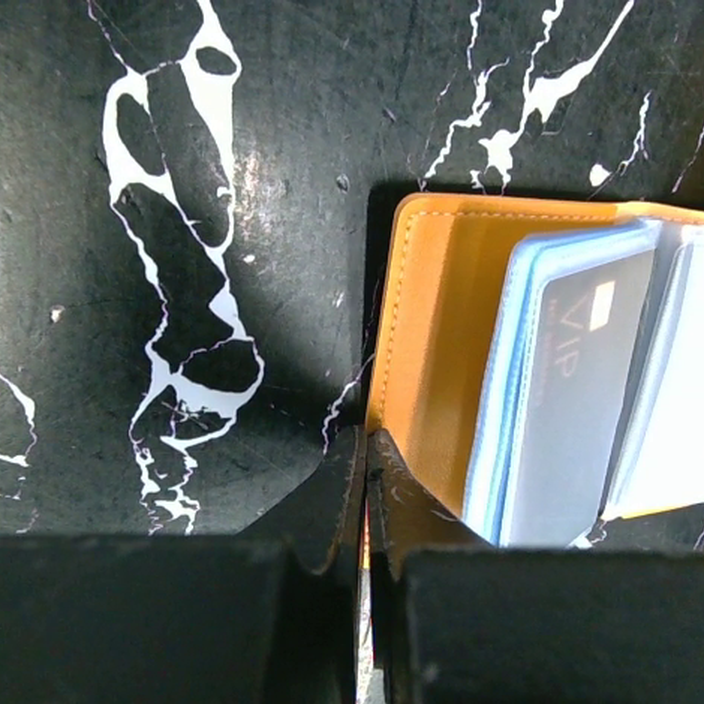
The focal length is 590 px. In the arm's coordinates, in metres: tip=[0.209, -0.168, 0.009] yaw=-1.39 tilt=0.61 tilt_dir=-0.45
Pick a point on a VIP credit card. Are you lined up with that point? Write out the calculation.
VIP credit card: pixel (590, 307)
Going straight down, the gripper lands at: (360, 435)
Gap right in the picture: about 0.047 m
Gap up in the picture: about 0.037 m
Picture right, in the arm's axes = (cos(yaw), sin(yaw)) = (cos(-1.39), sin(-1.39)) = (0.180, -0.984)
Picture up, in the arm's axes = (-sin(yaw), cos(yaw)) = (0.984, 0.180)
Move = gap right * picture right + gap up * picture up = 0.047 * (0.180, -0.984) + 0.037 * (0.984, 0.180) = (0.045, -0.040) m
Goal = tip + move = (0.209, -0.168) + (0.045, -0.040) = (0.254, -0.208) m
Length of the move = sqrt(0.045^2 + (-0.040)^2) = 0.060 m
Lined up (within 0.02 m)? 0.060 >= 0.02, so no
